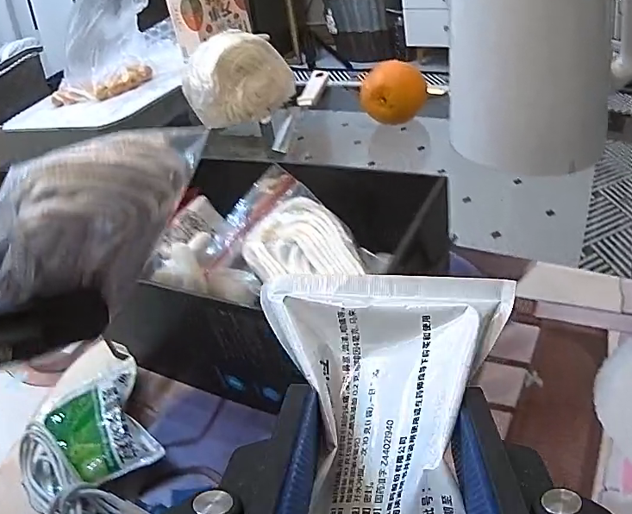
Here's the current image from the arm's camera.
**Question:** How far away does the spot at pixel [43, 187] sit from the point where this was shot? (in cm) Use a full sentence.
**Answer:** The depth of the spot at pixel [43, 187] is 12.5 centimetres.

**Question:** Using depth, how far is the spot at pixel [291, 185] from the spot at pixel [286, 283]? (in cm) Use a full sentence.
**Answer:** The actual distance between the spot at pixel [291, 185] and the spot at pixel [286, 283] is close to 17.3 centimetres.

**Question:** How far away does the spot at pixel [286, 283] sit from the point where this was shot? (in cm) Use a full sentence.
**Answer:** The estimated depth of the spot at pixel [286, 283] from the camera is 13.9 centimetres.

